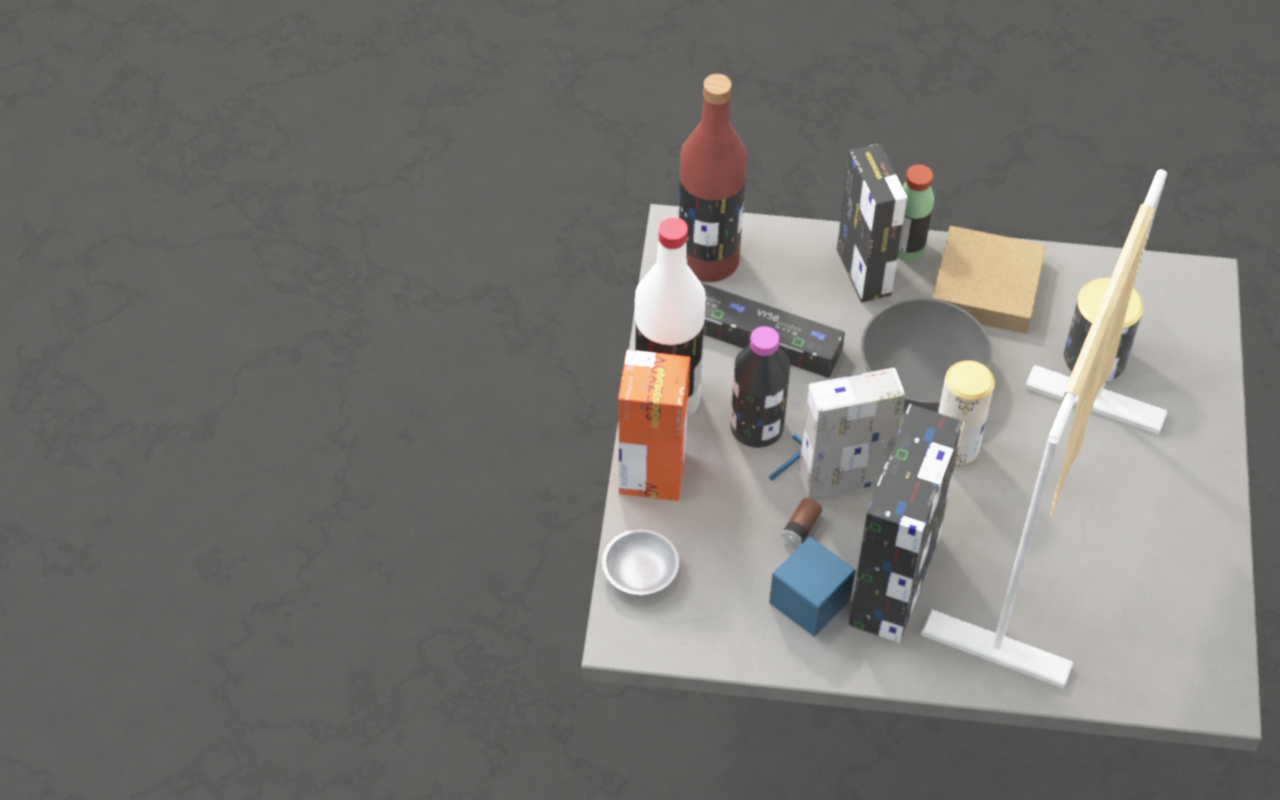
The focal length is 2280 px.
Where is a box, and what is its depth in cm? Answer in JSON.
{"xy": [652, 425], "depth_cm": 243.8}
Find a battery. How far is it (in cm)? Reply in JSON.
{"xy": [802, 522], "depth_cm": 250.5}
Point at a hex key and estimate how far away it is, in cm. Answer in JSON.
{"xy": [789, 461], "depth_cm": 257.6}
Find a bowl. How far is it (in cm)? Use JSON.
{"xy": [923, 345], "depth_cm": 267.7}
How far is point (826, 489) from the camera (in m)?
2.54
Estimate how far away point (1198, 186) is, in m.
3.74
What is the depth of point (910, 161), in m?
3.77
